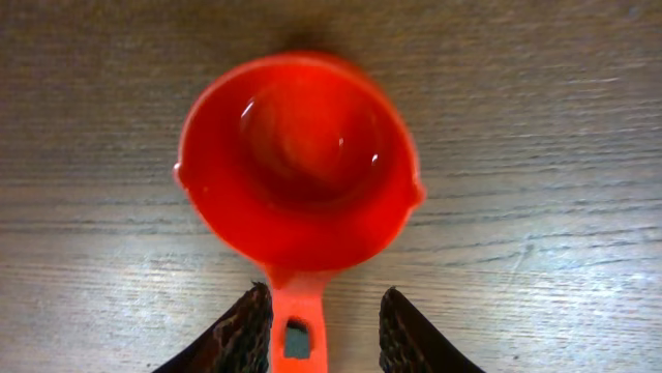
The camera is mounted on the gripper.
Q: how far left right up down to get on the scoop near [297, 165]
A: 1.0 cm left, then 3.1 cm up
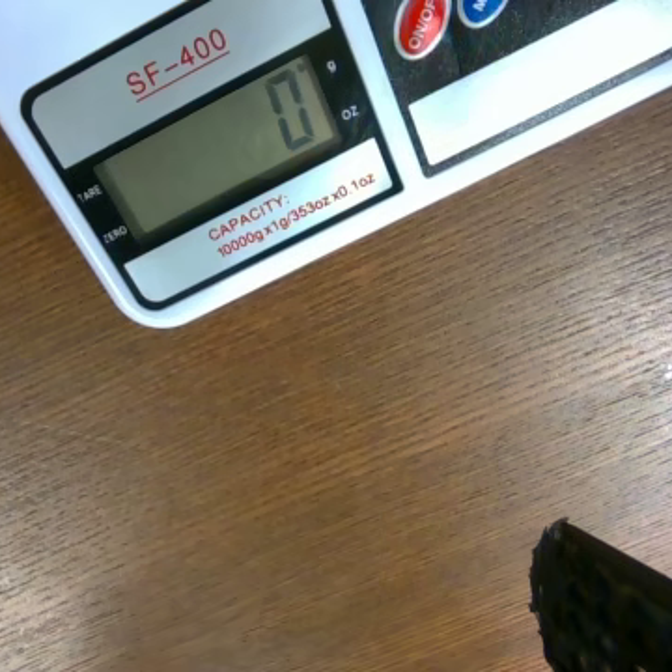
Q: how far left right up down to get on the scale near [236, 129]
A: 0.5 cm left, then 5.4 cm up
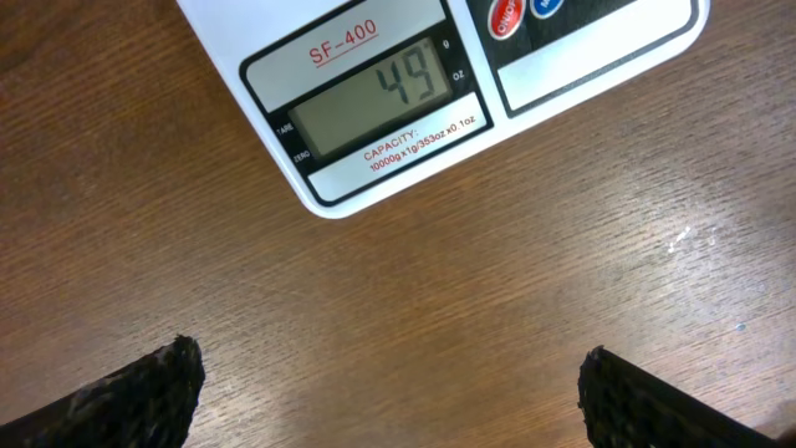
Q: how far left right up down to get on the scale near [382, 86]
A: 0.5 cm left, then 5.5 cm up
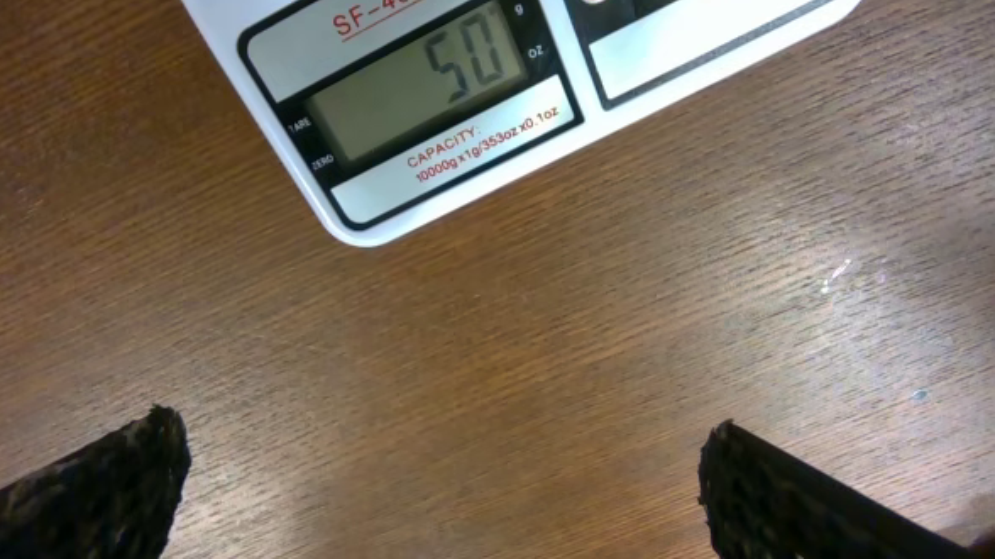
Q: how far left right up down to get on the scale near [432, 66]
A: 0.5 cm left, then 5.5 cm up
